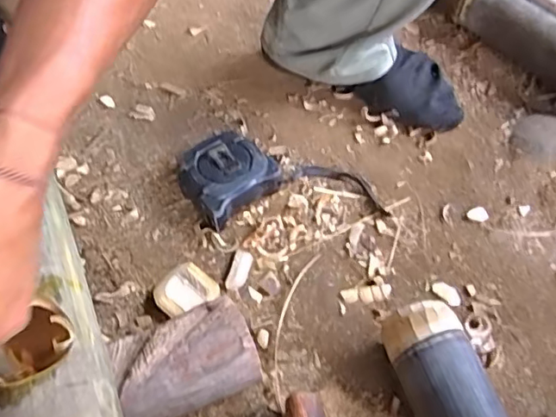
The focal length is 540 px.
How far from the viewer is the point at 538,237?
52.5 cm

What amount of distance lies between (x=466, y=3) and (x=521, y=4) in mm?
60

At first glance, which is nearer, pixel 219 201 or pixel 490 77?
pixel 219 201

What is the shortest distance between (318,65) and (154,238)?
24.4 centimetres

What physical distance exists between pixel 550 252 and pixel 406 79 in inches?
8.97

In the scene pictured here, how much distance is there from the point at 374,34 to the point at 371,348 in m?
0.295

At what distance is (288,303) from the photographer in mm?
479

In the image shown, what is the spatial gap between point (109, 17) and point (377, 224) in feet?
1.083

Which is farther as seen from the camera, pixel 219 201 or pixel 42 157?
pixel 219 201

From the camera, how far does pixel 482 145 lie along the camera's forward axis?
0.587 meters

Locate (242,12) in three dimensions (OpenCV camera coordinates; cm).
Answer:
(-4.6, -25.5, 70.7)

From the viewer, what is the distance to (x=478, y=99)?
0.625m

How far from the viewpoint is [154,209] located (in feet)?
1.724

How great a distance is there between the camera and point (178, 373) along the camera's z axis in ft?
1.287

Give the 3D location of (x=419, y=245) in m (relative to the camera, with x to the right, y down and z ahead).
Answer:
(0.133, 0.035, 0.516)

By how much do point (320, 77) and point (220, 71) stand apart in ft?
0.427

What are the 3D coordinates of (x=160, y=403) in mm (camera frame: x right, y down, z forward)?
(-85, 141, 390)

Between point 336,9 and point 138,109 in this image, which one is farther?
point 138,109

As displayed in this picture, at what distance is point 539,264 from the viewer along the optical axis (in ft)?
1.675

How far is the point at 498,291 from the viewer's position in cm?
49.4

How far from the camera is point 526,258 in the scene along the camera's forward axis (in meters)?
0.513

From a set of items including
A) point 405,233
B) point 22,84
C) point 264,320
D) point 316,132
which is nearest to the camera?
point 22,84

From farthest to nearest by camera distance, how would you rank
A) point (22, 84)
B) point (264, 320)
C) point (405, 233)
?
point (405, 233) → point (264, 320) → point (22, 84)
